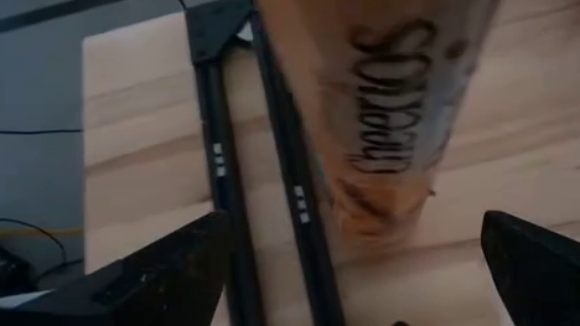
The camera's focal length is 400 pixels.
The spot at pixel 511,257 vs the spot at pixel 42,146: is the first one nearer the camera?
Yes.
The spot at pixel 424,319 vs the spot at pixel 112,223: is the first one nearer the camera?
Yes.
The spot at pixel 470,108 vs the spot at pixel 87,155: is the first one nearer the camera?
Yes.
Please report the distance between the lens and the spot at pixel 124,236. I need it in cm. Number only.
33.4
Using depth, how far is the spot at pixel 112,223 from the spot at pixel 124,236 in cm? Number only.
1.7
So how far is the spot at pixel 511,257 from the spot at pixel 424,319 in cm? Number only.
20.7
